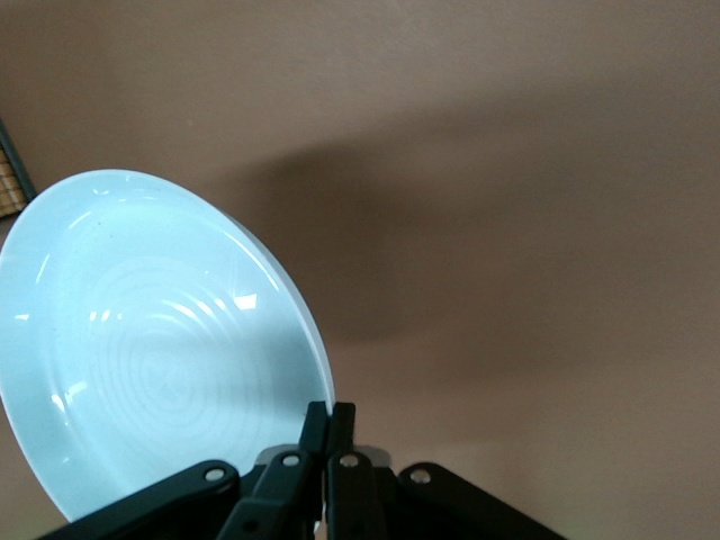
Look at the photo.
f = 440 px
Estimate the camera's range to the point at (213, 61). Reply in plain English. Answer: The z-distance from the camera to the point at (213, 61) is 36.1 cm.
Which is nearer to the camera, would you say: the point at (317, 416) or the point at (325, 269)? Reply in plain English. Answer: Of the point at (317, 416) and the point at (325, 269), the camera is closer to the point at (317, 416).
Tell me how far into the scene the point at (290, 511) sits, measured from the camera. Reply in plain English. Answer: From the viewpoint of this photo, the point at (290, 511) is 9.3 cm away.
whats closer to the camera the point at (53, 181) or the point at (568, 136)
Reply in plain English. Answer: Between the point at (53, 181) and the point at (568, 136), the one that comes first in depth is the point at (568, 136).
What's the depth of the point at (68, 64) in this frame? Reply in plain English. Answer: Measured from the camera, the point at (68, 64) is 37.4 cm away.
